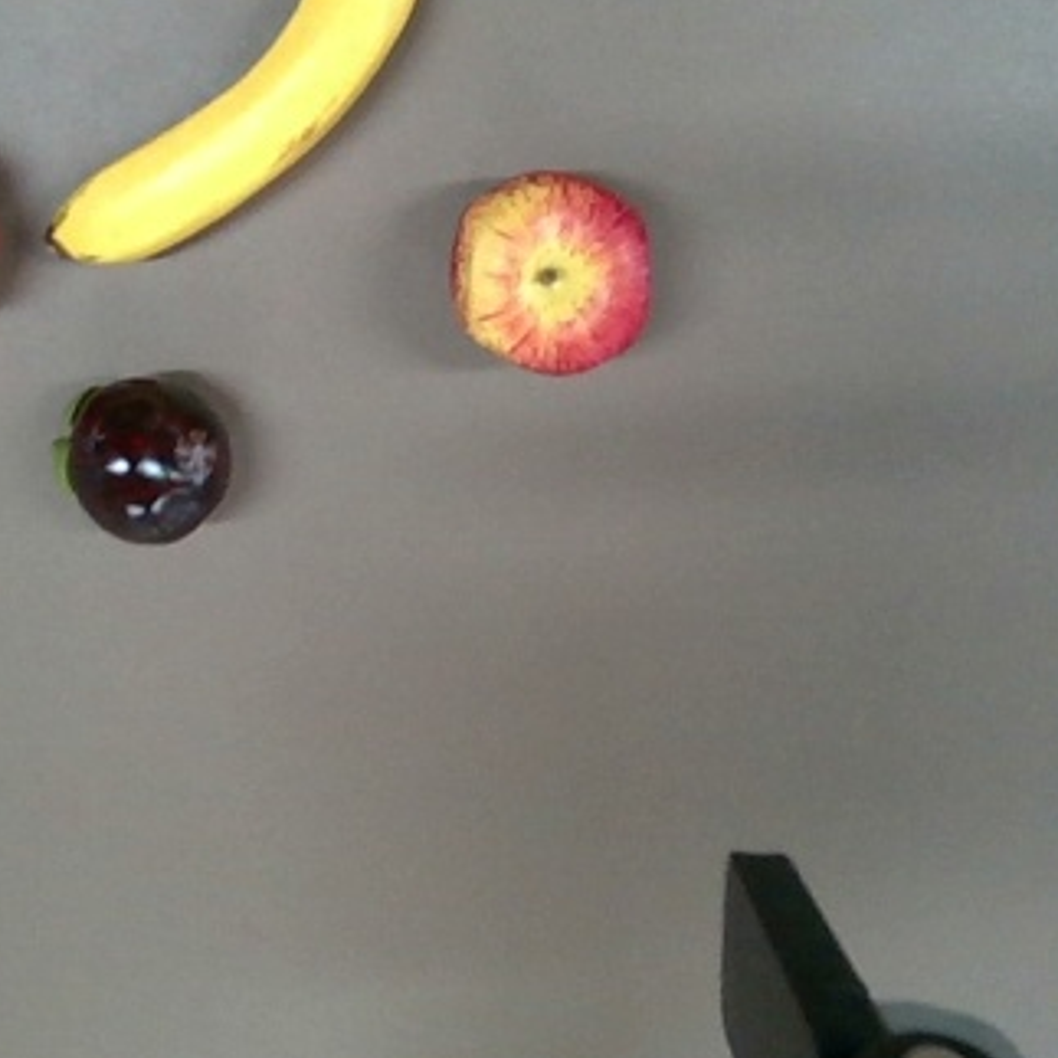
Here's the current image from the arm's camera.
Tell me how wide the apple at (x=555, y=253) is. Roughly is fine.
7 cm
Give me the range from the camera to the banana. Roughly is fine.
44 cm
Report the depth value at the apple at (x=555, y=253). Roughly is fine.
42 cm
